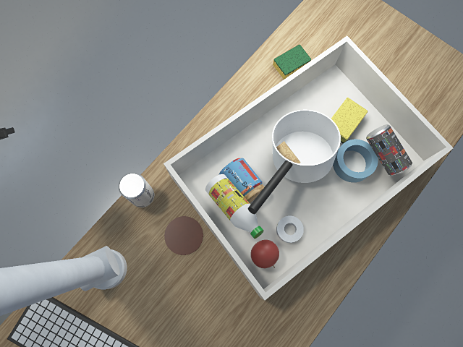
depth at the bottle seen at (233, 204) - 92.0 centimeters
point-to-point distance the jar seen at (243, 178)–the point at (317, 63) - 37.5 centimeters
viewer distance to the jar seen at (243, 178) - 98.5 centimeters
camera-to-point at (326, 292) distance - 99.9 centimeters
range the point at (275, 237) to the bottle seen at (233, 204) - 18.4 centimeters
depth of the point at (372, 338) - 161.8 centimeters
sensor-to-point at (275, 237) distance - 103.1 centimeters
